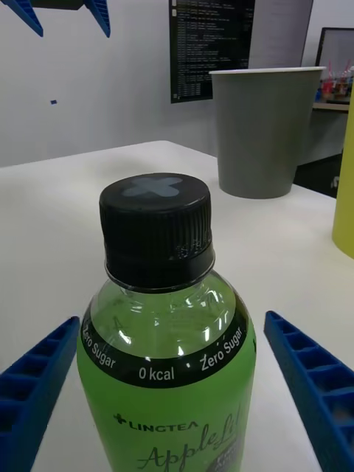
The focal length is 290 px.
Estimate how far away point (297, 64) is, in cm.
202.1
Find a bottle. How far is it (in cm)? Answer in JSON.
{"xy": [169, 325], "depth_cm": 8.0}
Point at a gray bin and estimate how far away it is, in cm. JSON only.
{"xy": [266, 128], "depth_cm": 50.4}
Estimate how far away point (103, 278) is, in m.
0.381
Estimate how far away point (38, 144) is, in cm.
162.6
